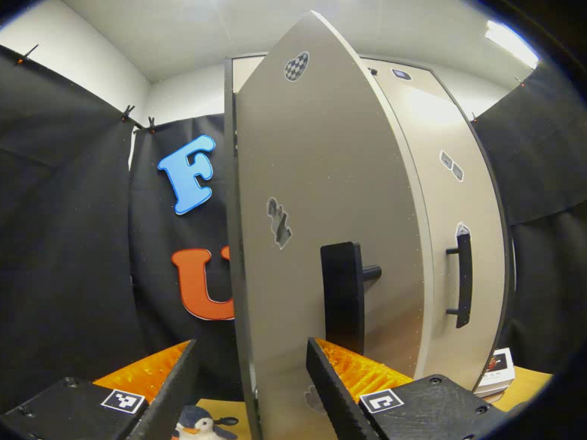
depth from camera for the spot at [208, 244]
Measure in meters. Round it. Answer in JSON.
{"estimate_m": 0.87}
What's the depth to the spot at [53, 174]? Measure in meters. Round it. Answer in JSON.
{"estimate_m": 0.43}
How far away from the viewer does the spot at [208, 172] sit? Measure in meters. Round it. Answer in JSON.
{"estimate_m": 0.90}
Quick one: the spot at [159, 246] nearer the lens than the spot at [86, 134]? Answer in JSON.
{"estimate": false}
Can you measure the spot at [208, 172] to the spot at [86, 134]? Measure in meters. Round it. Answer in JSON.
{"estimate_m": 0.52}
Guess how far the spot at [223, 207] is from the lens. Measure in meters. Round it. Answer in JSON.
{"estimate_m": 0.89}
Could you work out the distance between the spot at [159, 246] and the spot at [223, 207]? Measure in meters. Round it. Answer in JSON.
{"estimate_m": 0.31}
